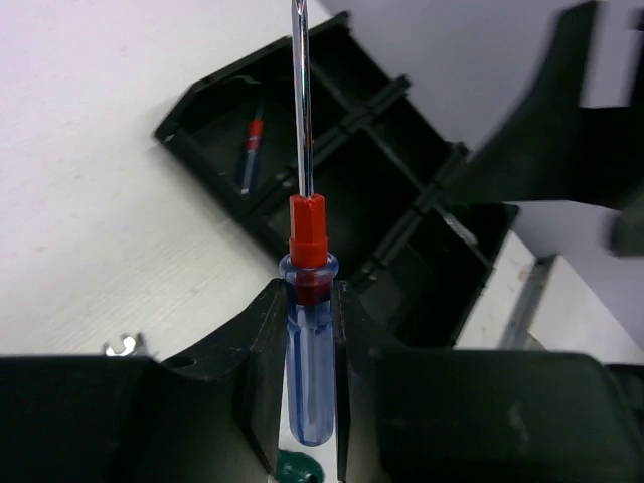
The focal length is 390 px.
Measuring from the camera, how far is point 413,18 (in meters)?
0.590

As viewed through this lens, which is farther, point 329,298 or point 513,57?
point 513,57

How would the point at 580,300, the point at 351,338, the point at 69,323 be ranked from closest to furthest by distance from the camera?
the point at 351,338 → the point at 69,323 → the point at 580,300

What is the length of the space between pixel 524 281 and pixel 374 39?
1.515ft

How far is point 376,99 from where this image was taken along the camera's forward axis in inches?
18.59

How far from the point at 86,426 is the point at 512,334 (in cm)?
62.2

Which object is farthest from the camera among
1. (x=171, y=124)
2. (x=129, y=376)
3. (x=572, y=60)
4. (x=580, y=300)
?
(x=580, y=300)

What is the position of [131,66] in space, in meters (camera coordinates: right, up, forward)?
(-0.207, 0.193, 0.417)

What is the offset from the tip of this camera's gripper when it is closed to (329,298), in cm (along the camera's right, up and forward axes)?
(0.7, 0.0, -2.8)

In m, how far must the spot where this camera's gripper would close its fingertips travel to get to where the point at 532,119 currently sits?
0.141

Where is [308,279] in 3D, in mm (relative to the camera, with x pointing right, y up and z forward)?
(-5, -11, 132)

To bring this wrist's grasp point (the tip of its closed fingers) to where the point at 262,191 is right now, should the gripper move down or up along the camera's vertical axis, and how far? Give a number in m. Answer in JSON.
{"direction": "up", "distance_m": 0.068}

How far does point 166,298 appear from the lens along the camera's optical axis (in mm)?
354

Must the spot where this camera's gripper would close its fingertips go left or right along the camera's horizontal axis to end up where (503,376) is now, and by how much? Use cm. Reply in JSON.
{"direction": "right", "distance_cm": 2.1}

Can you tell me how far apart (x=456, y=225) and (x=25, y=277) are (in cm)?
41.9

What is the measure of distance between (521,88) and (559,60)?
436mm

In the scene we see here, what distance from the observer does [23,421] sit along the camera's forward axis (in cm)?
3.1

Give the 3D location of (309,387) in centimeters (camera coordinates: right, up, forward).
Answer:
(-0.6, -5.3, 14.7)

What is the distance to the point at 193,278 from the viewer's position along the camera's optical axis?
37.3 cm

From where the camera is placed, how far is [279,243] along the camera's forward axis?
1.264 feet

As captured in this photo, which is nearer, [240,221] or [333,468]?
[333,468]

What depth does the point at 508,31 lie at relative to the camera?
0.534m

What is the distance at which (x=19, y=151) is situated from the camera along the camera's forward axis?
0.336m

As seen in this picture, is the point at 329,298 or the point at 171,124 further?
the point at 171,124

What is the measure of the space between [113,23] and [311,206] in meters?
0.439

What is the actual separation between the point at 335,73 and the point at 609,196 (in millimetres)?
460

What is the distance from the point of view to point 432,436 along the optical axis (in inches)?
1.19
